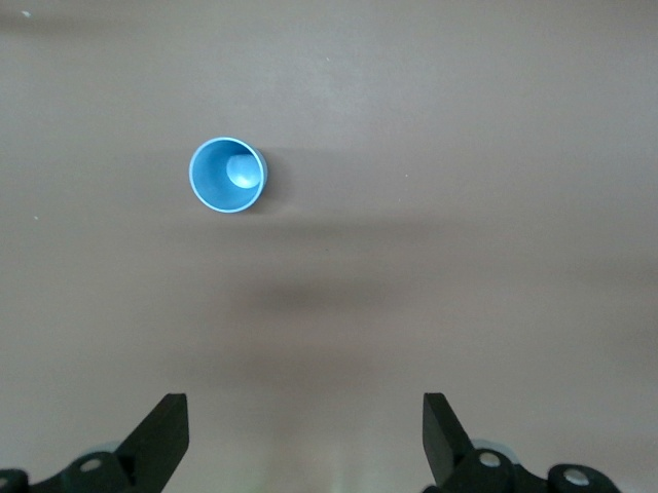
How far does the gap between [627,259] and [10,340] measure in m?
0.907

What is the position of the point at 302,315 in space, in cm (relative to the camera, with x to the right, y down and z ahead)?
(-4.3, 9.5, 58.1)

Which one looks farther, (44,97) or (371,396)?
(371,396)

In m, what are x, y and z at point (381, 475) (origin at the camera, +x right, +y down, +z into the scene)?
(0.084, 0.377, 0.665)

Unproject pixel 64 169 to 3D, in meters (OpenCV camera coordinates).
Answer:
(-0.350, -0.106, 0.515)

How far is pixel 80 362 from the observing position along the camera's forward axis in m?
0.596

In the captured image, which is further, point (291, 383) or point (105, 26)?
point (291, 383)

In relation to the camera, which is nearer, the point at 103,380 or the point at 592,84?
the point at 592,84

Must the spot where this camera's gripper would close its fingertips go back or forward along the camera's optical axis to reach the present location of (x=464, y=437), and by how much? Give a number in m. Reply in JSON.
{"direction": "back", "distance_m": 0.047}

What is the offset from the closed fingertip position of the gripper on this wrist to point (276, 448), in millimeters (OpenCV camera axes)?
(-81, 261, 483)

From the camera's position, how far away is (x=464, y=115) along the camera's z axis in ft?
1.661

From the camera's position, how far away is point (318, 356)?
59.9 cm

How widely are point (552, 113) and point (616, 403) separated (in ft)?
1.532

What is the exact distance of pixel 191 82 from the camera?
48.8 centimetres

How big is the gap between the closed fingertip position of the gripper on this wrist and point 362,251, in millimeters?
400

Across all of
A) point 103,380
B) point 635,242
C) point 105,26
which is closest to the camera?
point 105,26

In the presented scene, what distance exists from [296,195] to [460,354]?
34.1 cm

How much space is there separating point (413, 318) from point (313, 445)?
0.271 meters

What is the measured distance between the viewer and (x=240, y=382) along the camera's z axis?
61.1 centimetres

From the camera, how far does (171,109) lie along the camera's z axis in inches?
19.56

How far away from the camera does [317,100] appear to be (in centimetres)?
49.8

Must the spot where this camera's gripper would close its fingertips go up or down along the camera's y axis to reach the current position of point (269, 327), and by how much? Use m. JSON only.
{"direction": "down", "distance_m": 0.050}

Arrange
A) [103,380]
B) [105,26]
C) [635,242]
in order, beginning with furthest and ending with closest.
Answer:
1. [103,380]
2. [635,242]
3. [105,26]

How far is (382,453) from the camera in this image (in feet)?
2.136

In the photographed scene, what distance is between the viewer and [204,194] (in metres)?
0.447

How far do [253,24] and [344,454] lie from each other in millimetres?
642

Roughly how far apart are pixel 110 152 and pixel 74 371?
0.340 meters
